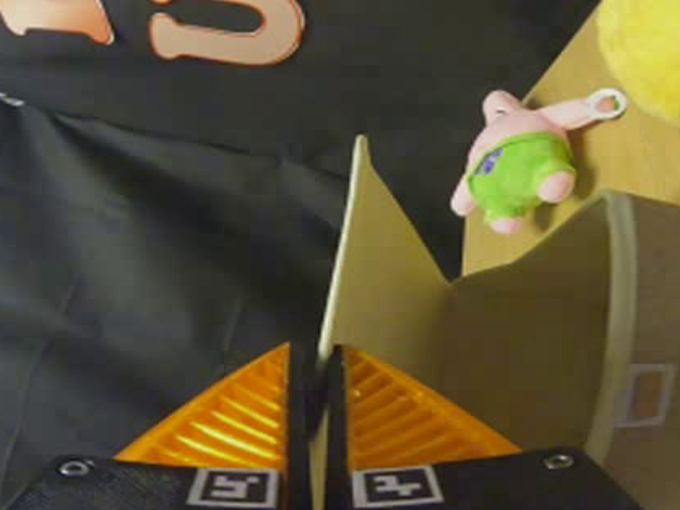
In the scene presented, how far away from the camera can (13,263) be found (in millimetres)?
667

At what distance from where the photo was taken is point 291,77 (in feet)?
2.159

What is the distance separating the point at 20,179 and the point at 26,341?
0.323m

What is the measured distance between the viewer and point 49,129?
76.0cm

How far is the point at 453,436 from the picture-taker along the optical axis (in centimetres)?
9.6

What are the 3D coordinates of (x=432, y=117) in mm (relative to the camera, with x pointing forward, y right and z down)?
(717, 161, -228)

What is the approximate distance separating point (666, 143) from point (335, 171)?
2.144ft

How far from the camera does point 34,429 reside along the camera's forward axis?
0.599 metres

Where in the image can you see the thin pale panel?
(375, 275)

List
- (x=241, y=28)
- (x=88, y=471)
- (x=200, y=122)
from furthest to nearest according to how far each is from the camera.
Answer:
(x=200, y=122) > (x=241, y=28) > (x=88, y=471)

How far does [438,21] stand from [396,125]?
22.4cm

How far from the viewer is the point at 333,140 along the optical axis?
0.789m

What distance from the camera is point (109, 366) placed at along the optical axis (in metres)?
0.685

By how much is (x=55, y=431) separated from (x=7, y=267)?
30.4cm

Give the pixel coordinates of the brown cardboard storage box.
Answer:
[659,340]

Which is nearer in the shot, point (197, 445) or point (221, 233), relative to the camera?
point (197, 445)

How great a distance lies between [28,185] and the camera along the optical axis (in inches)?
28.21

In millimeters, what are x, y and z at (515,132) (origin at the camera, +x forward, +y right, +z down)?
(398, 173, -110)

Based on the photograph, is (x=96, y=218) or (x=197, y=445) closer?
(x=197, y=445)
